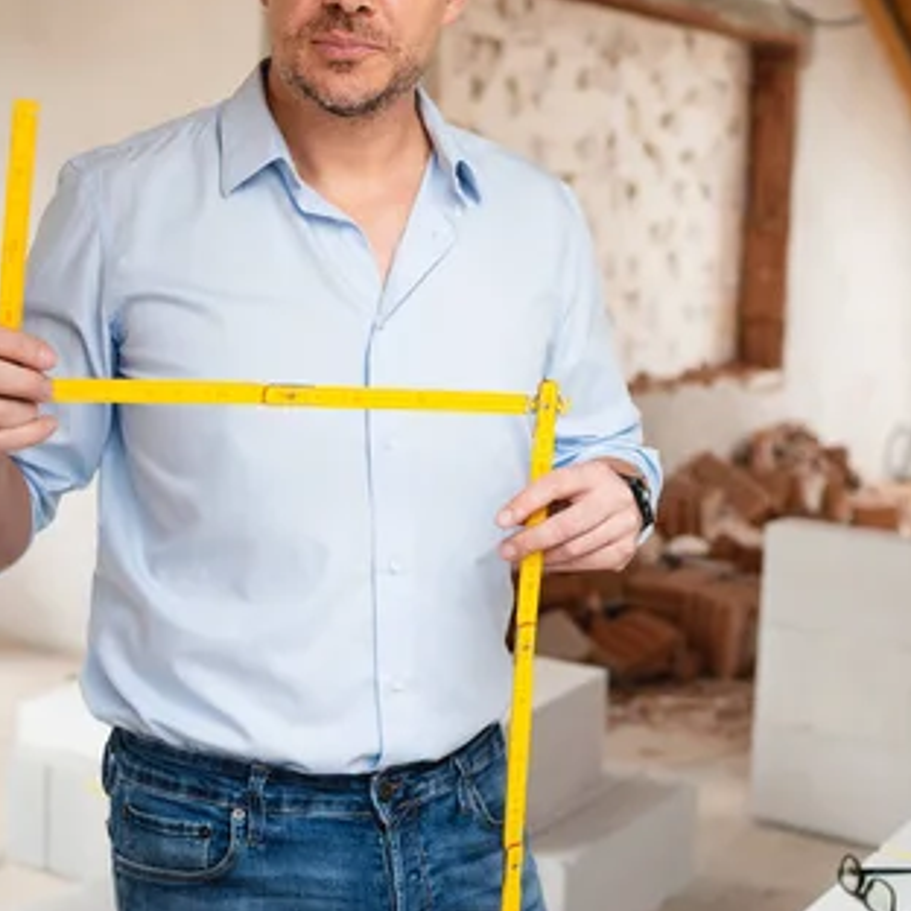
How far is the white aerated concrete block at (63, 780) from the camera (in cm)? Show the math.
Endpoints: (68, 682), (68, 878)
Actual size ≈ 38.3 cm
Apparent size = 878 − 682 = 196 px
Focal length ≈ 1690 px
Distance = focal length × actual size / apparent size = 1690 × 38.3 / 196 = 330.2 cm
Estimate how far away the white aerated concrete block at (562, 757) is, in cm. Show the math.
Endpoints: (548, 657), (537, 835)
Actual size ≈ 34.7 cm
Apparent size = √((548 − 537)² + (835 − 657)²) = 178 px
Distance = focal length × actual size / apparent size = 1690 × 34.7 / 178 = 329.5 cm
